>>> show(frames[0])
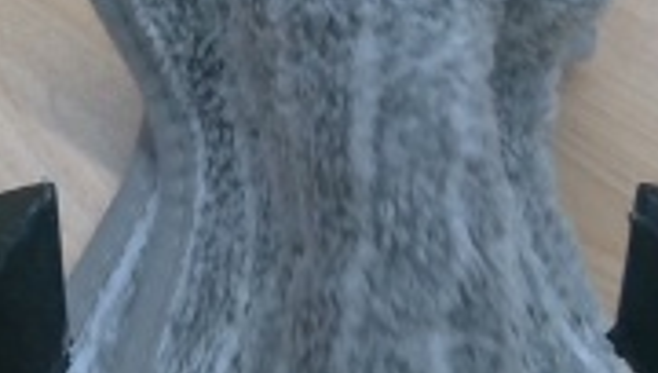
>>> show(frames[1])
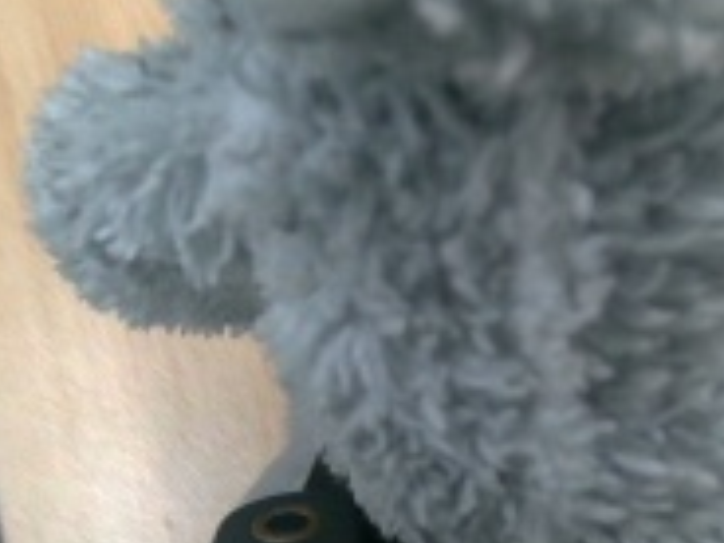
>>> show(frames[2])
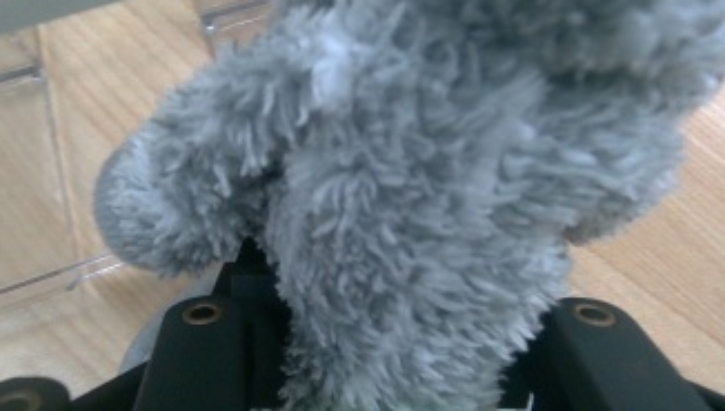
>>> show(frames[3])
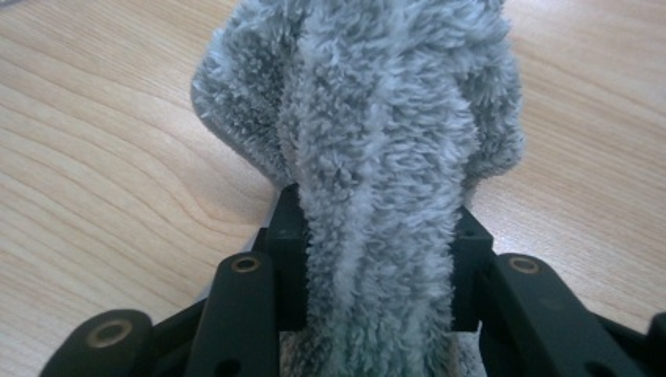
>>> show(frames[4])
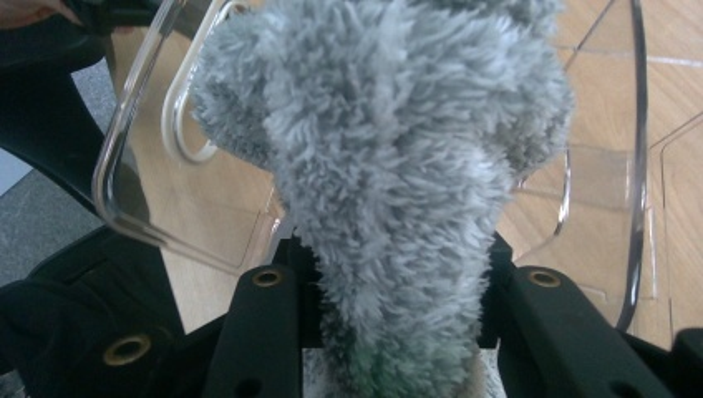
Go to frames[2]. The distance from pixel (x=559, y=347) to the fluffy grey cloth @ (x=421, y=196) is 30 mm.
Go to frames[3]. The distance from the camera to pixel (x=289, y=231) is 77 mm.
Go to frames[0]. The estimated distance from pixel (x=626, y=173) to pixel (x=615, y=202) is 9 mm.
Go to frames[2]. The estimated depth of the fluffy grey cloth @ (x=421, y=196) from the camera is 61 mm.
